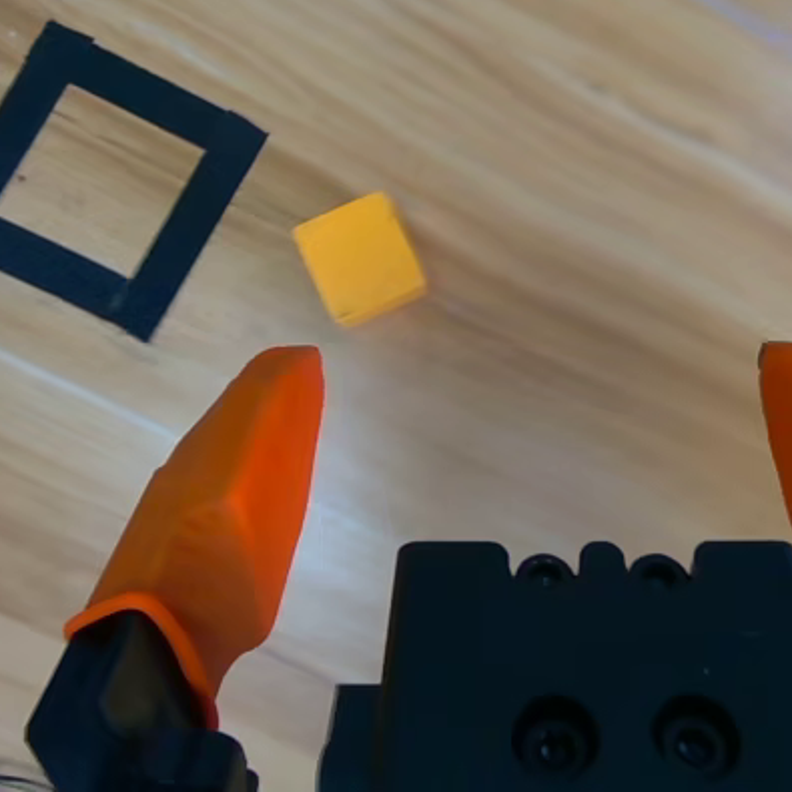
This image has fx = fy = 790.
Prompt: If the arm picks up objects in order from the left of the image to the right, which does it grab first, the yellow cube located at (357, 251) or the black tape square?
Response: the black tape square

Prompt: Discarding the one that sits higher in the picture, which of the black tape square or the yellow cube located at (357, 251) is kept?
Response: the yellow cube

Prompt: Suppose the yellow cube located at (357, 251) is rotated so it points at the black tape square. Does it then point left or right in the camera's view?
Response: left

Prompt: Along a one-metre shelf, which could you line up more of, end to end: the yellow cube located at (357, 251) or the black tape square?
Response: the yellow cube

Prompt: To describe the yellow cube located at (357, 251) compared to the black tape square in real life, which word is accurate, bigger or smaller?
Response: smaller

